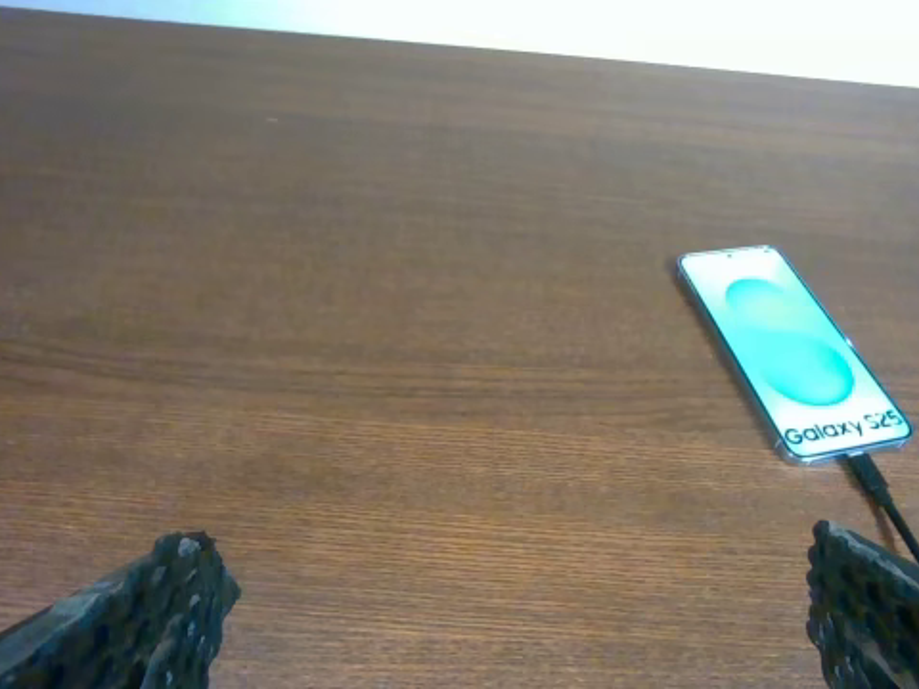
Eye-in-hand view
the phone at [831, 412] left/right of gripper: Right.
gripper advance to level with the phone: 19.3 centimetres.
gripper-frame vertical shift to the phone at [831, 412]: 9.4 centimetres down.
